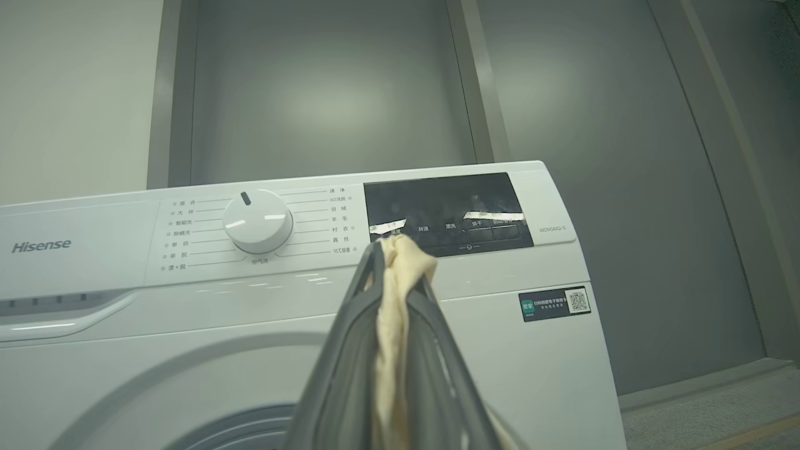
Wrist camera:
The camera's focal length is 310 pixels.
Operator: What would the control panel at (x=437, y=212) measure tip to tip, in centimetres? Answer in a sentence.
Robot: The estimated length of the control panel at (x=437, y=212) is 13.5 cm.
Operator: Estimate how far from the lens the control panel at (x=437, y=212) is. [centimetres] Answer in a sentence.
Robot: Looking through the camera, the control panel at (x=437, y=212) is about 26.0 cm away.
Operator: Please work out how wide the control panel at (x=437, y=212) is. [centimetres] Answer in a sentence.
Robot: The real-world width of the control panel at (x=437, y=212) is close to 6.9 cm.
